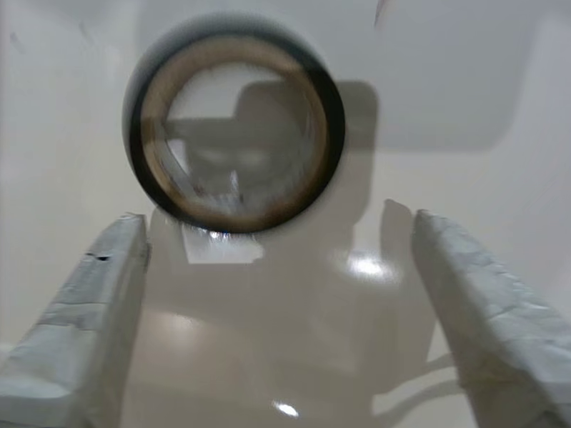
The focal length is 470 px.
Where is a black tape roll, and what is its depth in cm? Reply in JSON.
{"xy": [218, 41], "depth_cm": 14.1}
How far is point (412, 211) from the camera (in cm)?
16.7
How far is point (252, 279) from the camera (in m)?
0.18
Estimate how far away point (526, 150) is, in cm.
15.5
